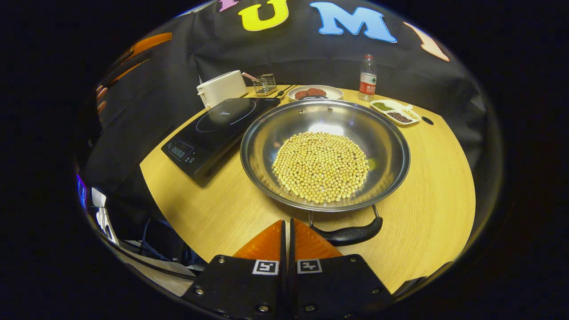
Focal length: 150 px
Could you work out the distance between the point at <268, 265> and the point at <336, 66>?
A) 503 mm
B) 344 mm
C) 735 mm
C
How far back from the lens is the point at <253, 197>?
A) 222 mm
B) 547 mm
C) 858 mm
D) 349 mm
A
Guess how far the point at <268, 265> is from the lens.
A) 40 mm
B) 64 mm
B
how far away is the point at <306, 245> from the camera in this shot
A) 93 mm
B) 46 mm
A
How far is the point at <210, 116> beyond the point at <388, 205> as seen from the camera?
A) 97 mm
B) 21 mm
C) 209 mm
D) 45 mm
C
